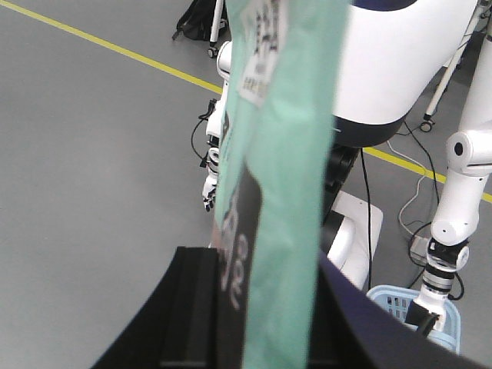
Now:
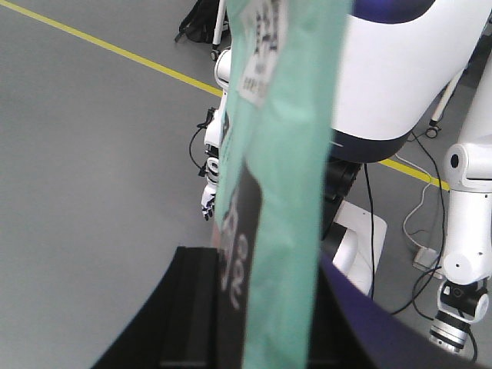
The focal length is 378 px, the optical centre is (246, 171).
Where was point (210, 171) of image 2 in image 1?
[211, 162]
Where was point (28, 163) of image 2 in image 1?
[31, 159]
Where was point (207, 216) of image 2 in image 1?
[208, 207]
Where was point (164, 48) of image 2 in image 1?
[163, 46]
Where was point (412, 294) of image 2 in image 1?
[408, 282]
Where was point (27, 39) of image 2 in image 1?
[26, 38]
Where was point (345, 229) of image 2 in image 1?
[343, 217]
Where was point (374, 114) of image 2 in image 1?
[371, 99]
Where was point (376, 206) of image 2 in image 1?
[372, 196]
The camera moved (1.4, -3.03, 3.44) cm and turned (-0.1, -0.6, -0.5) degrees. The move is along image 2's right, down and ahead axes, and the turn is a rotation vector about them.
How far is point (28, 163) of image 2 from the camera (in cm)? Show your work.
Match in image 1: (31, 159)
Lens distortion: small
Corrected for the turn = (31, 159) rotated by (0.1, 0.6, 0.5) degrees = (36, 157)
Shift in x = 36 - 28 = 8 px, too small to triangulate
Estimated depth ≈ 164.0 cm
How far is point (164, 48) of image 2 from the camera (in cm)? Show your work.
Match in image 1: (163, 46)
Lens distortion: small
Corrected for the turn = (163, 46) rotated by (0.1, 0.6, 0.5) degrees = (168, 45)
Shift in x = 168 - 164 = 4 px, too small to triangulate
Estimated depth ≈ 245.1 cm
